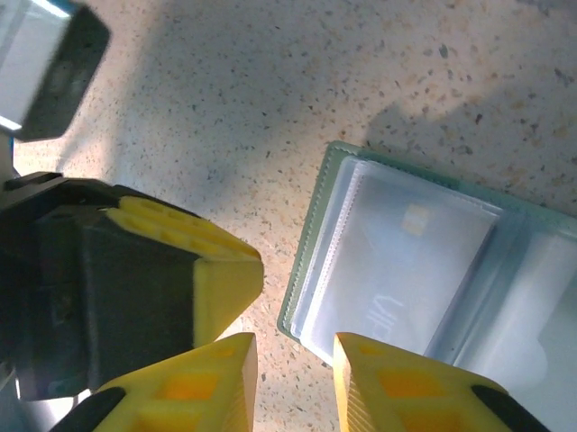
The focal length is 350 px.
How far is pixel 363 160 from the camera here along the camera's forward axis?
0.481ft

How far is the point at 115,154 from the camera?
0.994ft

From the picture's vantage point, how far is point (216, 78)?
0.21m

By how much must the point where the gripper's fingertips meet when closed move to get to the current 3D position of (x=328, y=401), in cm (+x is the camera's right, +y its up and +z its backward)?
(1.9, -6.0, -9.0)

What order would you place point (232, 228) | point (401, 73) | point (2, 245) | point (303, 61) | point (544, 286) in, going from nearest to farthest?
point (2, 245) → point (544, 286) → point (401, 73) → point (303, 61) → point (232, 228)

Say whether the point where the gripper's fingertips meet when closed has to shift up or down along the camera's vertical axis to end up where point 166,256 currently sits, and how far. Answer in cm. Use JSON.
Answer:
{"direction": "up", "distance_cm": 2.3}

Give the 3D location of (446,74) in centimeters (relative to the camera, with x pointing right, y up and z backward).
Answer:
(6.0, 5.5, -13.3)

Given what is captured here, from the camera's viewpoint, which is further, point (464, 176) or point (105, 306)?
point (464, 176)

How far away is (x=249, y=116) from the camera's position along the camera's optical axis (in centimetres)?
20.0

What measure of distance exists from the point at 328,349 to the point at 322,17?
15.6cm

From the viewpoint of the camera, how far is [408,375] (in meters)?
0.07

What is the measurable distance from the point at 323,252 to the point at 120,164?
0.22 metres

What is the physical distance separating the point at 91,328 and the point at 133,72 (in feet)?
0.75

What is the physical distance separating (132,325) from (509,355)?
129 millimetres

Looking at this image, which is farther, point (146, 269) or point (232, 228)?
point (232, 228)

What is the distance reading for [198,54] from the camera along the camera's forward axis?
22.3 centimetres

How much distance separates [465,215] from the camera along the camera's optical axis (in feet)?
0.40

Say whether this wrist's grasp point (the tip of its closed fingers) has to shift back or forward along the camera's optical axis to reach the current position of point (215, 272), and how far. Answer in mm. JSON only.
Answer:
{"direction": "forward", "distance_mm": 26}

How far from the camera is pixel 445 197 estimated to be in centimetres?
12.6

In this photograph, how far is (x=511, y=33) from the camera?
11.9cm

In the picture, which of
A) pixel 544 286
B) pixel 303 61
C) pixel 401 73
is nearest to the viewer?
pixel 544 286

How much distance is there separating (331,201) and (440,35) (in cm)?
7.8

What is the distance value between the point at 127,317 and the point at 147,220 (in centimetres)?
3.6

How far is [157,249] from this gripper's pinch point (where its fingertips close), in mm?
53

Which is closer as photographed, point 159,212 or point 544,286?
point 544,286

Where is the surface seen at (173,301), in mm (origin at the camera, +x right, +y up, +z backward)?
(-38, -27, -115)

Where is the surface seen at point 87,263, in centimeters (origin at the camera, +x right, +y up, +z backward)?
(-6.1, -1.3, -10.6)
